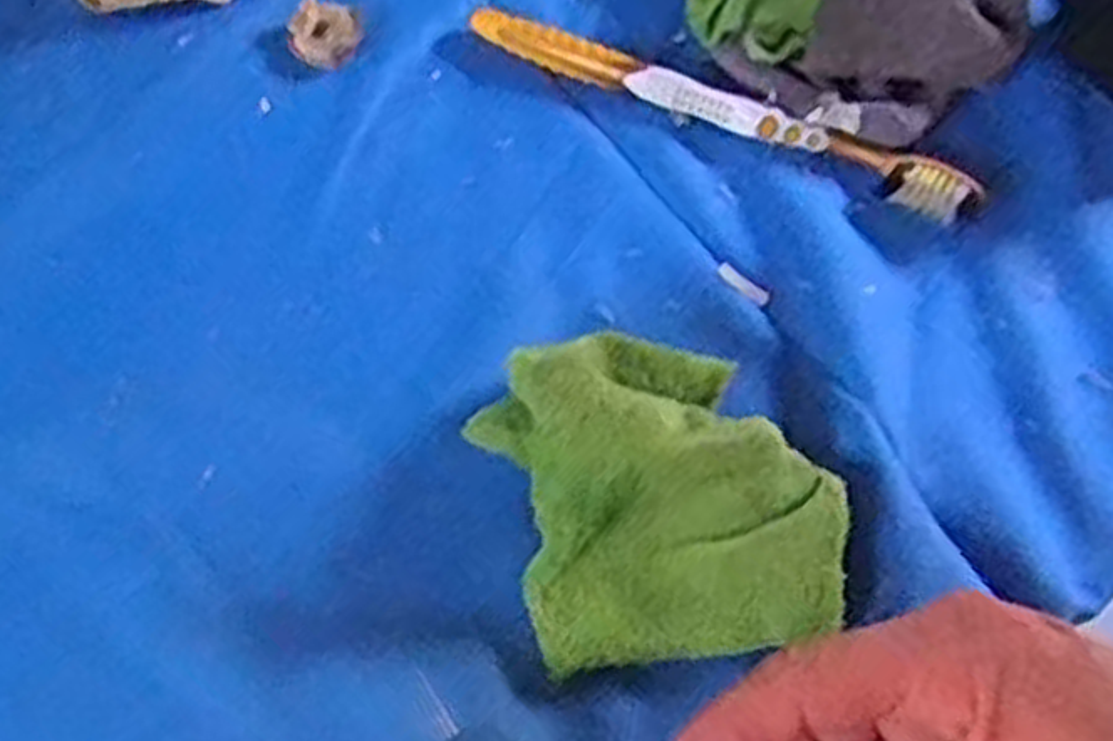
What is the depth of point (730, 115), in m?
0.42
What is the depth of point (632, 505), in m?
0.32
